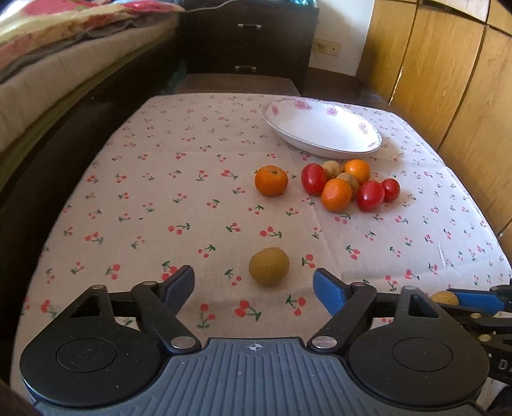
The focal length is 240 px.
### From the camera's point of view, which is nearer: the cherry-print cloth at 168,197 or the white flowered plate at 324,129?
the cherry-print cloth

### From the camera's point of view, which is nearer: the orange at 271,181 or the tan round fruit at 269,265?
the tan round fruit

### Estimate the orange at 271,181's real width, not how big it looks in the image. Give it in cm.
~3.4 centimeters

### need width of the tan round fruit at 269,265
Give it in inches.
~1.2 inches

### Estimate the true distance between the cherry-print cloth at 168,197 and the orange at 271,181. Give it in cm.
~10.4 centimeters

